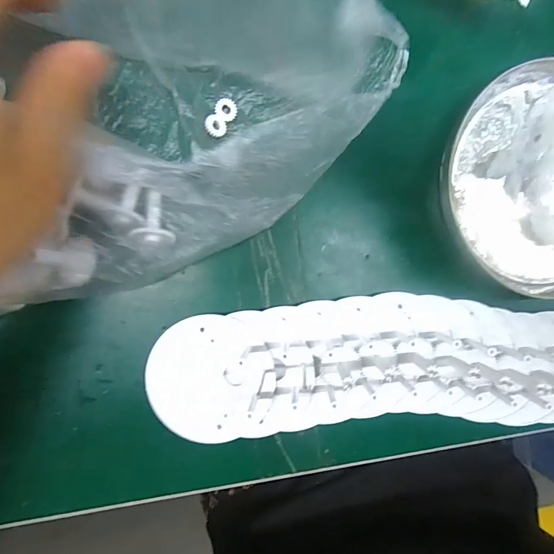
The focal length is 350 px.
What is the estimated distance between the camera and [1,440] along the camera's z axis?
182mm

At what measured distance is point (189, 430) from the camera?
17.4cm

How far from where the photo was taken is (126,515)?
415 millimetres

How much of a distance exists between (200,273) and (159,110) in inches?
3.19

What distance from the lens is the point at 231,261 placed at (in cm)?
18.1

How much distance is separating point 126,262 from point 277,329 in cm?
7.7

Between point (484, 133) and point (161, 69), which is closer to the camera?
point (161, 69)

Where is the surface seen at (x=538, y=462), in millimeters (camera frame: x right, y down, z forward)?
(627, 445, 848)

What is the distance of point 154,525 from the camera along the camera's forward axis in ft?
1.422

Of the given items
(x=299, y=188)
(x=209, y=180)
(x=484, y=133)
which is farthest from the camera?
(x=484, y=133)

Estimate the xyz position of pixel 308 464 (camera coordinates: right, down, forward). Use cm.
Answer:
(1.7, 10.2, 19.2)

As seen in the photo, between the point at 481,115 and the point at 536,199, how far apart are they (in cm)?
5.7

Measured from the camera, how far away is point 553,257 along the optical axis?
0.679 ft

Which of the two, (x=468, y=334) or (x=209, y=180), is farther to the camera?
(x=468, y=334)

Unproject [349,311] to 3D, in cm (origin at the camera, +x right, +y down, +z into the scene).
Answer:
(3.7, 1.8, 18.3)

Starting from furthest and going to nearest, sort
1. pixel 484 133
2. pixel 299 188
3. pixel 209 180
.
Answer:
pixel 484 133 > pixel 299 188 > pixel 209 180

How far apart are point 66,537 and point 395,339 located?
403 mm

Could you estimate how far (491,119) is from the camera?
0.197 meters

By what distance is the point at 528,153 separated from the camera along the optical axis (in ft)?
0.649

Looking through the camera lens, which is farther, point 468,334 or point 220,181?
point 468,334

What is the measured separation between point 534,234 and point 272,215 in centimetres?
15.3

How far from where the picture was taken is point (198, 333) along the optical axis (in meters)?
0.173

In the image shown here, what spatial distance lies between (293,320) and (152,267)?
7.2 centimetres
